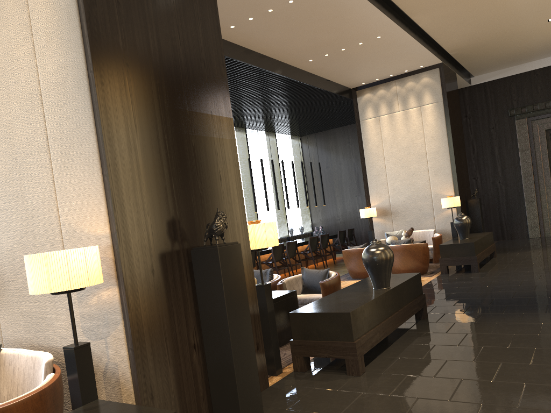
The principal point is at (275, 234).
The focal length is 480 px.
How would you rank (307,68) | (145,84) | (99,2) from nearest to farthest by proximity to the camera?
(99,2) → (145,84) → (307,68)

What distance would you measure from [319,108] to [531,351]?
9003 millimetres

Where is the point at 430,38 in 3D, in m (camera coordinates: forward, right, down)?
(9.10, 2.96, -3.75)

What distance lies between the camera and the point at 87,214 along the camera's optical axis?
292cm

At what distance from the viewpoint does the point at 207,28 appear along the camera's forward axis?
11.9 ft

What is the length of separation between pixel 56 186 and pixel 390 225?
29.6ft

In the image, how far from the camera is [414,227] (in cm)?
1080

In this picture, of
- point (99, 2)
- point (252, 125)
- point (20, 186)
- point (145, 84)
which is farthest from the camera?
point (252, 125)

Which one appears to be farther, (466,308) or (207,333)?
(466,308)

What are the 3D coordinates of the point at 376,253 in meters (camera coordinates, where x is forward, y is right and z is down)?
(4.57, 0.97, 0.18)

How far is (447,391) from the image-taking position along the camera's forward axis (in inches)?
129

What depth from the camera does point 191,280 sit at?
3219 mm

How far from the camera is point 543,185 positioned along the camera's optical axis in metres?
12.0

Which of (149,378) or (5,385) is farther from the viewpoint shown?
(5,385)

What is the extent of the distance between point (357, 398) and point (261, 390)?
0.80 m

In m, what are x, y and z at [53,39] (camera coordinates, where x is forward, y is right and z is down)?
(2.93, -1.37, -1.20)

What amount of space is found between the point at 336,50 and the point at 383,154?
323 centimetres

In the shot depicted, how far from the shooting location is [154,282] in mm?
2945

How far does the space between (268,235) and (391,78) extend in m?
8.10

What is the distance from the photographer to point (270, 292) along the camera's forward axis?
4.13 metres

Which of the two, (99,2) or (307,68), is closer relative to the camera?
(99,2)

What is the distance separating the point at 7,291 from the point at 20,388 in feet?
2.55

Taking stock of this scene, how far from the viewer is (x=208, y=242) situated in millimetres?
3396
